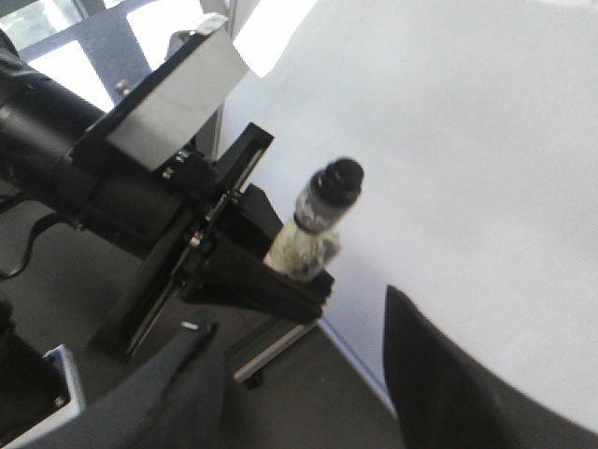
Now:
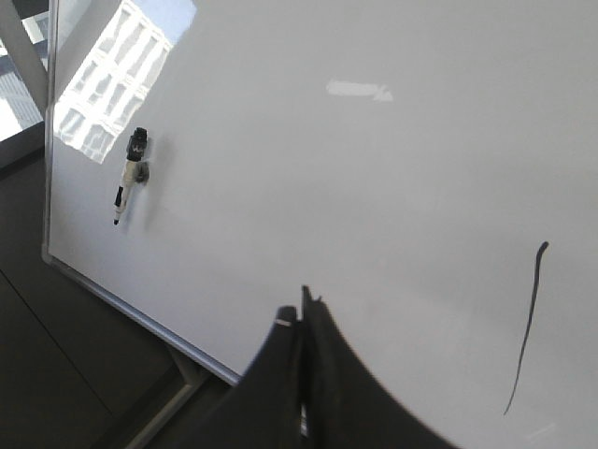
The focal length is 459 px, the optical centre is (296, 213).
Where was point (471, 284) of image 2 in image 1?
out of view
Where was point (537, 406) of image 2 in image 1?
out of view
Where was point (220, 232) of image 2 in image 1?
[373, 227]
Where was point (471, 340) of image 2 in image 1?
out of view
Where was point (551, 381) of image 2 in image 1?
out of view
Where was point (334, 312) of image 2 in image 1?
[485, 353]
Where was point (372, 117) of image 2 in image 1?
[590, 155]
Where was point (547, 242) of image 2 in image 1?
out of view
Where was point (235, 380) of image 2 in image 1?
[365, 371]
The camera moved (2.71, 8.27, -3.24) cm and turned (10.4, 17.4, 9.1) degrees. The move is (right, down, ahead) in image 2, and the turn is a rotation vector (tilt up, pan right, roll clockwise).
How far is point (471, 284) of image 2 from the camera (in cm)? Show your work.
In image 1: out of view, so can't triangulate
Depth ~ 36.1 cm
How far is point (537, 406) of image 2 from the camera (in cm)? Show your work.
In image 1: out of view, so can't triangulate
Depth ~ 33.9 cm
